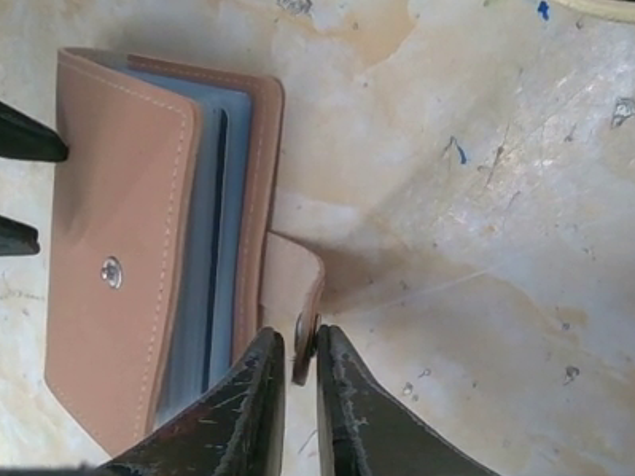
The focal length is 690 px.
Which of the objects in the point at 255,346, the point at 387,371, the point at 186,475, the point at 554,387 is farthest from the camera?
the point at 387,371

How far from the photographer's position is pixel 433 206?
0.160 metres

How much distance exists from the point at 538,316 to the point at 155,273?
0.094 meters

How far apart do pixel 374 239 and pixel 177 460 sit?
0.331ft

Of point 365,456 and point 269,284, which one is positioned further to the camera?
point 269,284

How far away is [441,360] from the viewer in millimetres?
166

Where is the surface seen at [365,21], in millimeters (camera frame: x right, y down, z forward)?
(11, -50, 161)

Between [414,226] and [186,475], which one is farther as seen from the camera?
[414,226]

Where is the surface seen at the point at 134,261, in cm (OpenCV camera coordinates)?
(-4.8, 0.6, 18.1)

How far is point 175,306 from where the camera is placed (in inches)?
6.89

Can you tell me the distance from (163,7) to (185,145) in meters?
0.059

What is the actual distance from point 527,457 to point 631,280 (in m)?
0.049

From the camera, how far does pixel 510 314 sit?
0.154m

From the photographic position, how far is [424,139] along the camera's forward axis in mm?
158

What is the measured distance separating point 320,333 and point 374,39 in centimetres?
6.9

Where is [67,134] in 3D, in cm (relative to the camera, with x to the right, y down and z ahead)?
(-7.2, -3.0, 19.8)

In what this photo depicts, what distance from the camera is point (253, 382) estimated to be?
0.108 m

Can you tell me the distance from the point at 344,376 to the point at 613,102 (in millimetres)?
76

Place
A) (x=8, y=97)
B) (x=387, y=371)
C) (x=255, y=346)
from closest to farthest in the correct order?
(x=255, y=346)
(x=387, y=371)
(x=8, y=97)

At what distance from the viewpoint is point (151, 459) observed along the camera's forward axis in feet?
0.257

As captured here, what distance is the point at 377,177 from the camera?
0.167 meters

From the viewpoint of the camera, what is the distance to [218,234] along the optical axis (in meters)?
0.182

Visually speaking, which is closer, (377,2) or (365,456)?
(365,456)
